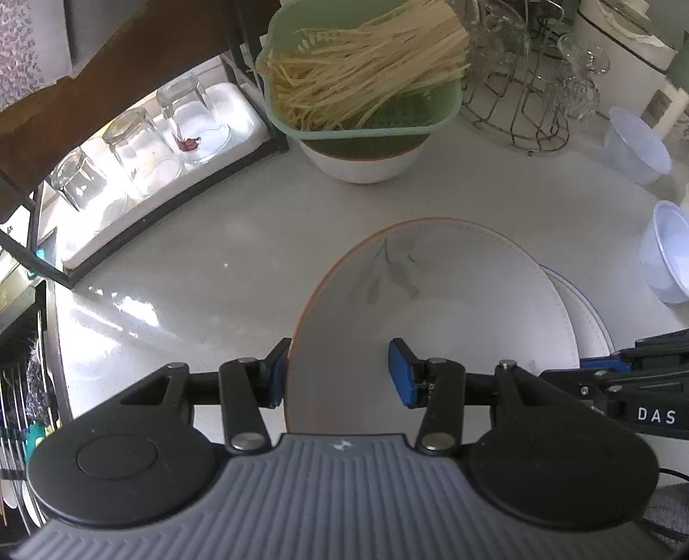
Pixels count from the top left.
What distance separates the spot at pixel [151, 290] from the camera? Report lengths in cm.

It's 25.2 centimetres away.

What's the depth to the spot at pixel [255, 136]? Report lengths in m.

The depth is 0.291 metres.

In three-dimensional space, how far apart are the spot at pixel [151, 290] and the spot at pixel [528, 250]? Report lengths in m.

It comes to 0.330 metres.

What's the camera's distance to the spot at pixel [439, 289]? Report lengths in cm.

It's 16.5 centimetres away.

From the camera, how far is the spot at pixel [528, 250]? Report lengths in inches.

The camera is 9.7 inches from the spot at pixel [528, 250].

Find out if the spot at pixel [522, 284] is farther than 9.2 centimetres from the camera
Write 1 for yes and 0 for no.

1

